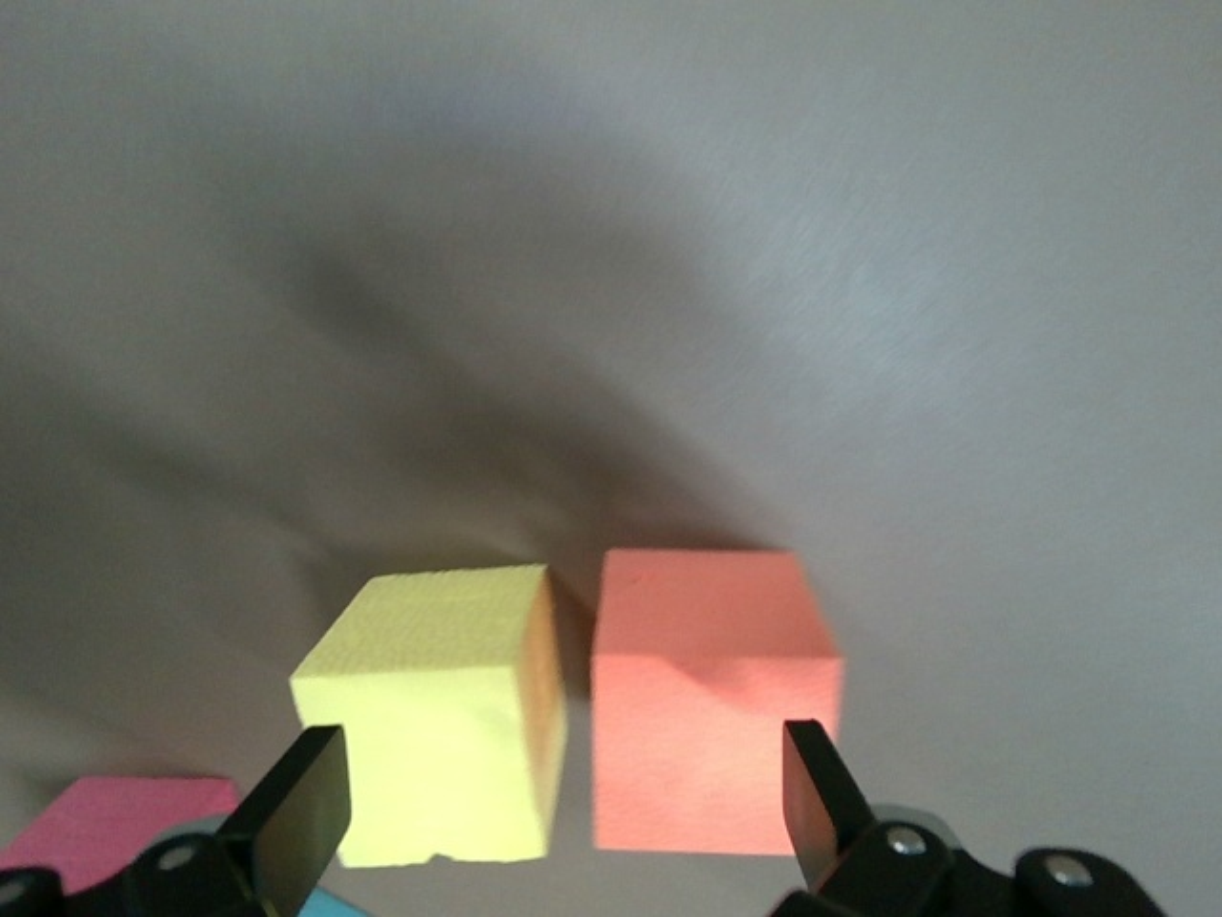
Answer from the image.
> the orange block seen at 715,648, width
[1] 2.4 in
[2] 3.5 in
1
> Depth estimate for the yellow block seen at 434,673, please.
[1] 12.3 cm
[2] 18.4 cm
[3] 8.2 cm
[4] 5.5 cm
2
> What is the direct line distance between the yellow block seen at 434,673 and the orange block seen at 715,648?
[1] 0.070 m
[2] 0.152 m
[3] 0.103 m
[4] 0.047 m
1
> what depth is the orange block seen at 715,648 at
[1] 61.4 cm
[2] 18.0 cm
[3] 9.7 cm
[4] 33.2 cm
2
